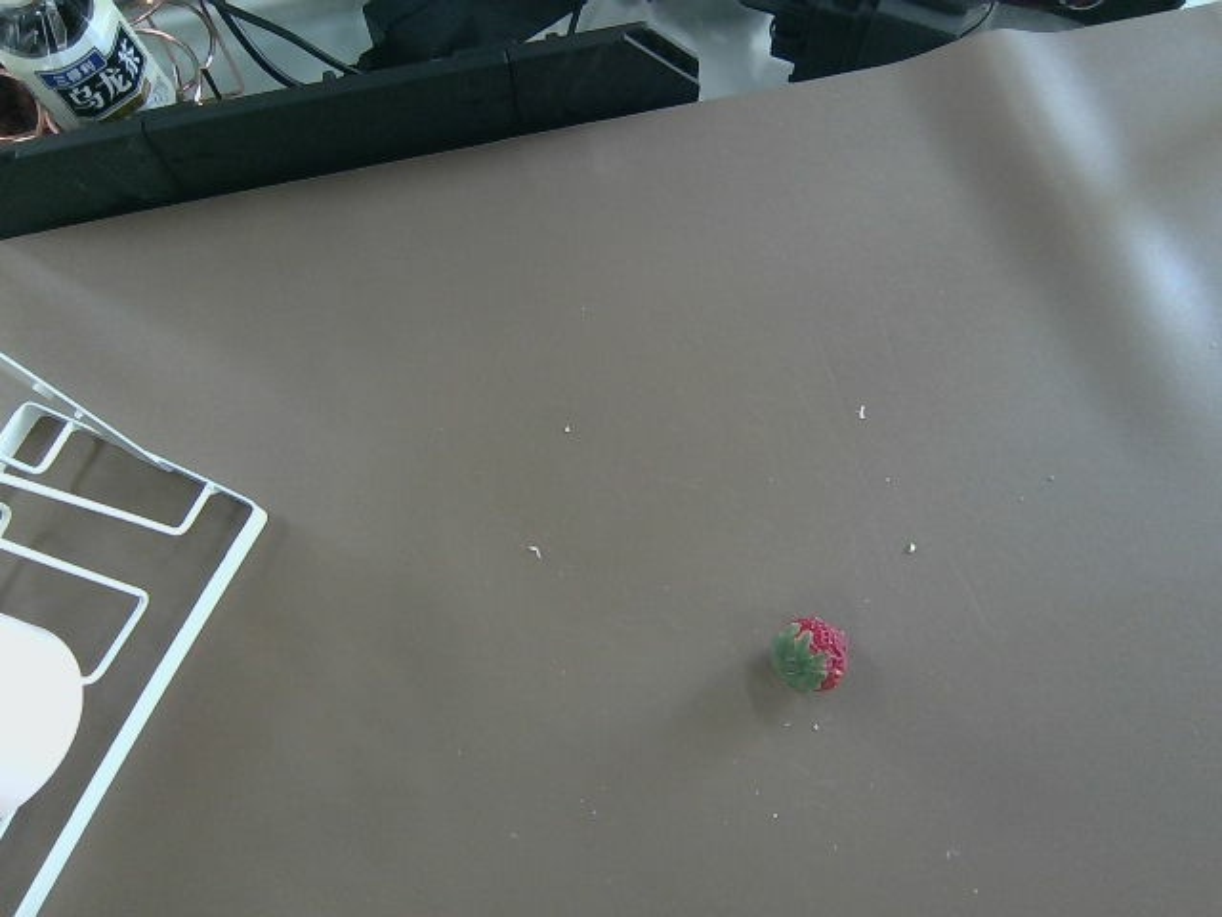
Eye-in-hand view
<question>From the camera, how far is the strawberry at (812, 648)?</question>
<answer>14.8 in.</answer>
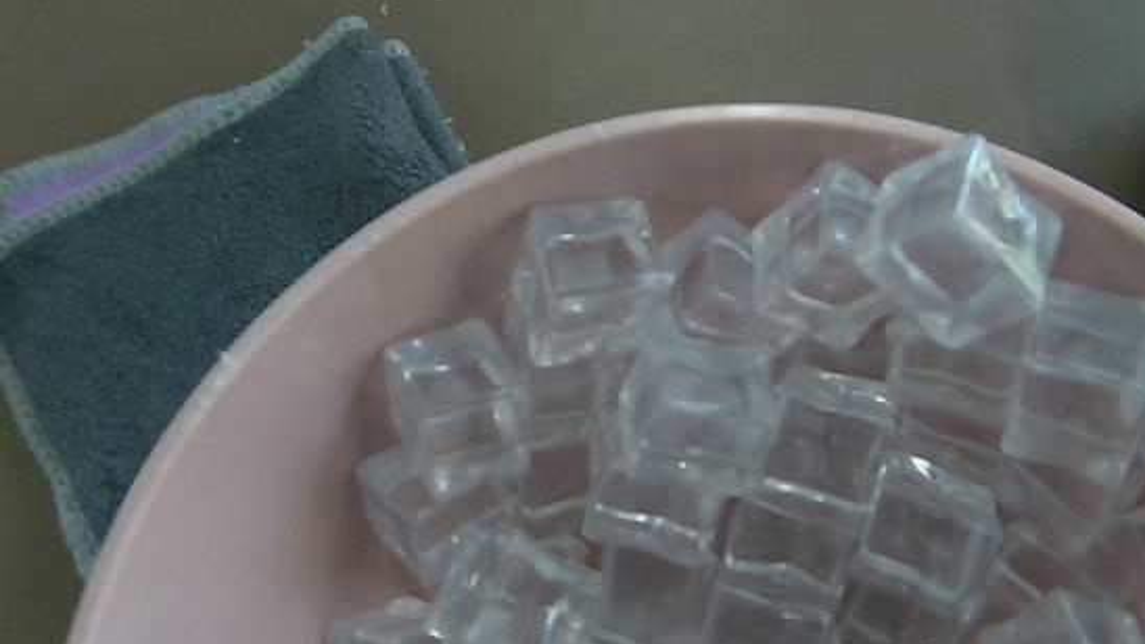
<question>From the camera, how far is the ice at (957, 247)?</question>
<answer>6.4 in.</answer>
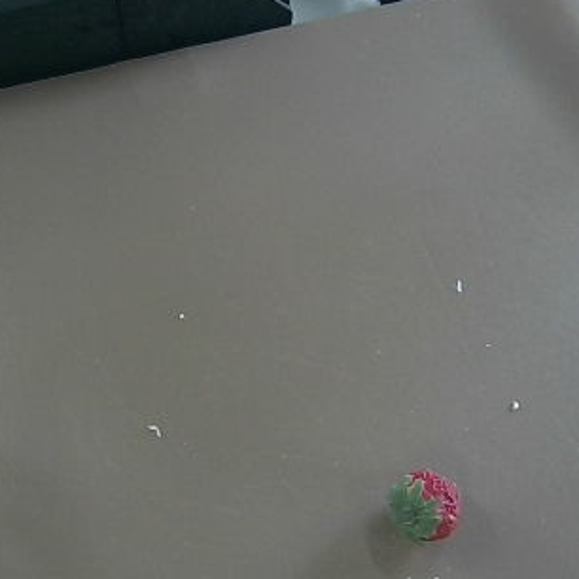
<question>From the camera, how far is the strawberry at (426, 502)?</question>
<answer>15.1 in.</answer>
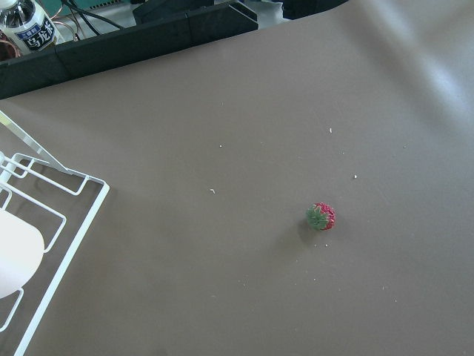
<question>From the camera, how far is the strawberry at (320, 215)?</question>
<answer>14.9 in.</answer>
